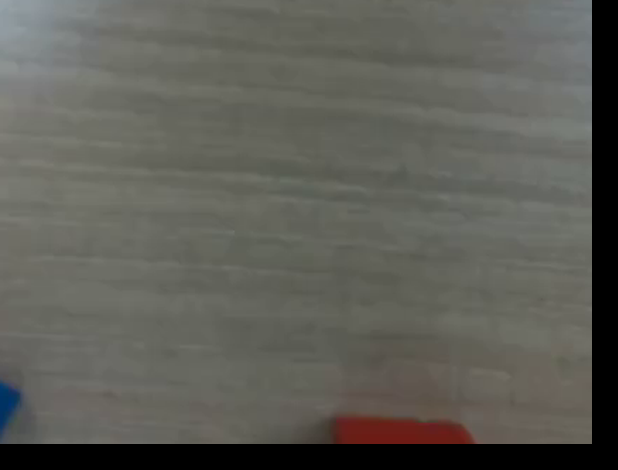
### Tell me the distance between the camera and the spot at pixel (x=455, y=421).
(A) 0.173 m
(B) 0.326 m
(A)

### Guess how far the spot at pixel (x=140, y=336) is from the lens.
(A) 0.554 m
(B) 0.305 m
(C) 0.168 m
(C)

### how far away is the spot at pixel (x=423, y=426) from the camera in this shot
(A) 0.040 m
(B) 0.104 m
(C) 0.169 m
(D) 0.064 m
(C)

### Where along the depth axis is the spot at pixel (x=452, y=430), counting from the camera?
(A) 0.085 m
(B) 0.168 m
(B)

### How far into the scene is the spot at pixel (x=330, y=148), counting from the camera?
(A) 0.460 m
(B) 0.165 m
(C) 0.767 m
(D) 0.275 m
(B)

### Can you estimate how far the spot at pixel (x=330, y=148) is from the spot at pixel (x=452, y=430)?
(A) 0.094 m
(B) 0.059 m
(B)

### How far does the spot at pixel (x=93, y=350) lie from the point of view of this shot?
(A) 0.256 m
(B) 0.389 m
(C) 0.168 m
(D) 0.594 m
(C)

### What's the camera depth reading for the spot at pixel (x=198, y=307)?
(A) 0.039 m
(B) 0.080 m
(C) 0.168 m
(C)

